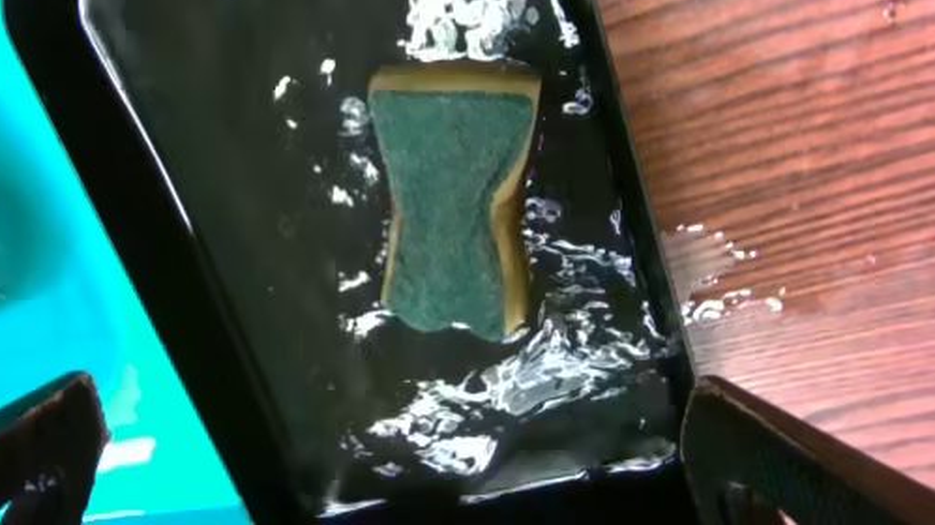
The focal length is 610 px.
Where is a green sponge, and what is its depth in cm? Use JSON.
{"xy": [452, 109], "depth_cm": 19.1}
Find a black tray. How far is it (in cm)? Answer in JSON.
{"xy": [135, 15], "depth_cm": 23.4}
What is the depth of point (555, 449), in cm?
25.5
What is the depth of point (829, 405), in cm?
22.3
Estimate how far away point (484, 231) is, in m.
0.201
